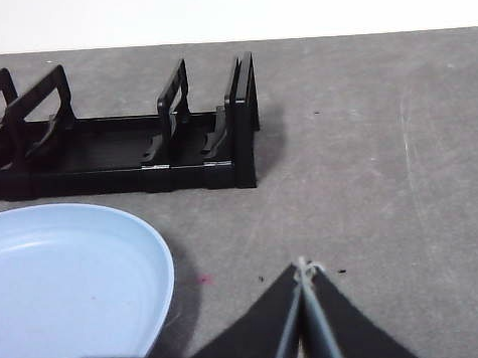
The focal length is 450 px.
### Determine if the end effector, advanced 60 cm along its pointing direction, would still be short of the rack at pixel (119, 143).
No.

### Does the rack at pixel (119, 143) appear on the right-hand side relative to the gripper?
No.

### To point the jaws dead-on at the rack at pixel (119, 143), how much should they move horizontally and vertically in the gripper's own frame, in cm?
17.7 cm left and 4.5 cm down.

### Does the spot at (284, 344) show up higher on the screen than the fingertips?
No.

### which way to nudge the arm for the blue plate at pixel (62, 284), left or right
Left.

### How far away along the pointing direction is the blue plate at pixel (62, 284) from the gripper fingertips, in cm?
Roughly 13.4 cm.

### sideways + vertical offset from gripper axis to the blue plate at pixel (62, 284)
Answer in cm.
15.5 cm left and 9.1 cm down.

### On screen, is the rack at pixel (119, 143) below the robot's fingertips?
No.

